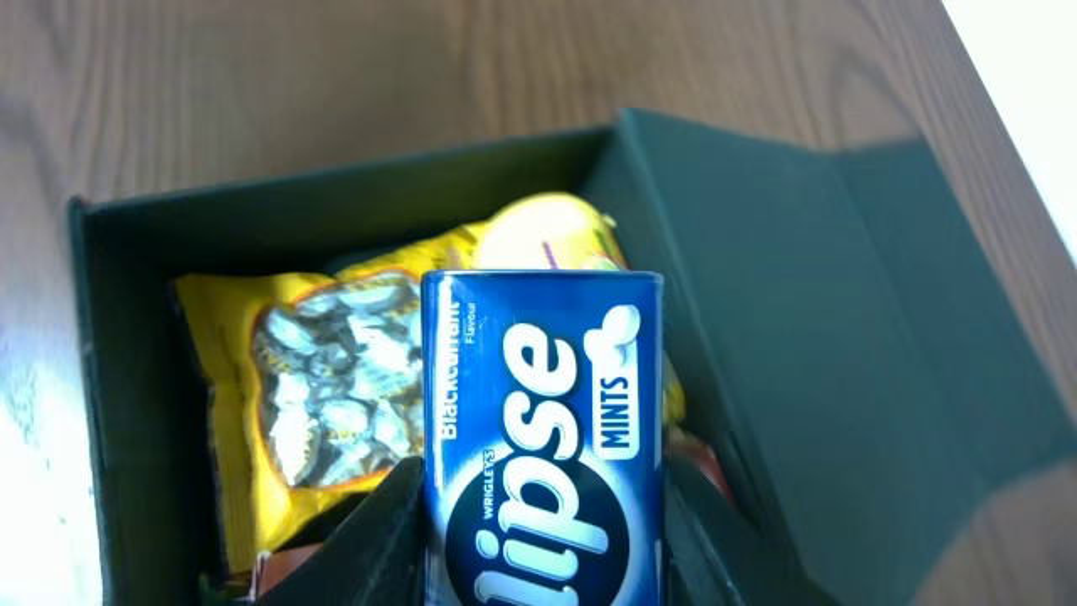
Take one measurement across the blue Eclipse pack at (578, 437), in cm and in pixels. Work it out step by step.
Real size ≈ 3.4 cm
Opposite edges: (427, 439), (661, 437)
Apparent size = √((661 - 427)² + (439 - 437)²) = 234 px
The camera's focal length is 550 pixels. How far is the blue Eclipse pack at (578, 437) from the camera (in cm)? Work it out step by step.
Depth = focal length × real size / apparent size = 550 × 3.4 / 234 = 8.0 cm
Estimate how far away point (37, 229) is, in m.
0.23
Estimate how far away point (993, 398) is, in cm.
29.6
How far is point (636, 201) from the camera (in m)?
0.20
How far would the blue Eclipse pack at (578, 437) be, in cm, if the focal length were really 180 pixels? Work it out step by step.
Depth = focal length × real size / apparent size = 180 × 3.4 / 234 = 2.6 cm
